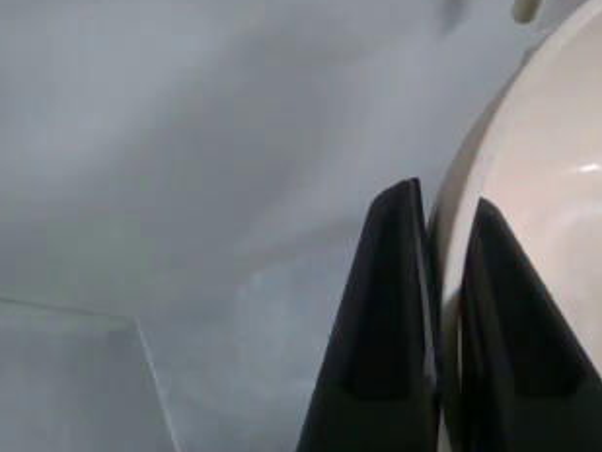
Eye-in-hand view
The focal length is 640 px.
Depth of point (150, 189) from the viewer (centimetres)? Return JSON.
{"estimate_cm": 34}

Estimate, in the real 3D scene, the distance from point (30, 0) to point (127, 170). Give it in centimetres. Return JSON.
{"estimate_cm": 14}

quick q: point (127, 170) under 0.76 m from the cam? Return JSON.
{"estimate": true}

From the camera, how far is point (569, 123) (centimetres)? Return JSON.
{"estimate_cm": 14}

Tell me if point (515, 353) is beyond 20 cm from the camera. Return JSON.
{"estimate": false}

